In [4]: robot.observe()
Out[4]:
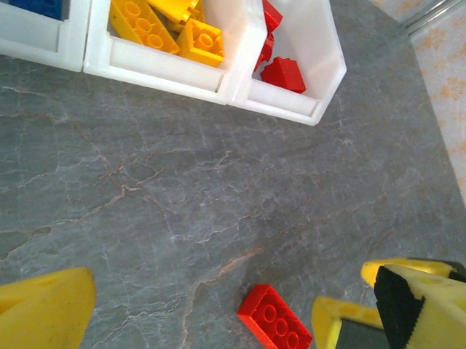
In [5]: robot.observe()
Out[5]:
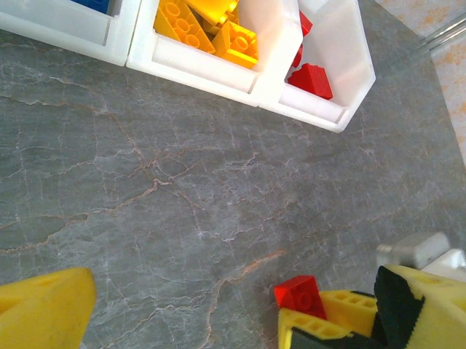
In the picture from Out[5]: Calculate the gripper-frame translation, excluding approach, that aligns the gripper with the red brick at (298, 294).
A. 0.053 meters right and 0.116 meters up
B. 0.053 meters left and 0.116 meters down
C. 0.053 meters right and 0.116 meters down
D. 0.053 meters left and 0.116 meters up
C. 0.053 meters right and 0.116 meters down
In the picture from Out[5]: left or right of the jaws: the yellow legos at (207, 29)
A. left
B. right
A. left
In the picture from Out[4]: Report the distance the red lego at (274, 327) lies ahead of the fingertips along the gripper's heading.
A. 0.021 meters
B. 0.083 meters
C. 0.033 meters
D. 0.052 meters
B. 0.083 meters
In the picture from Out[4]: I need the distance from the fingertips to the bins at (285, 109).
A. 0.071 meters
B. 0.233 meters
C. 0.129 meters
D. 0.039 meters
B. 0.233 meters
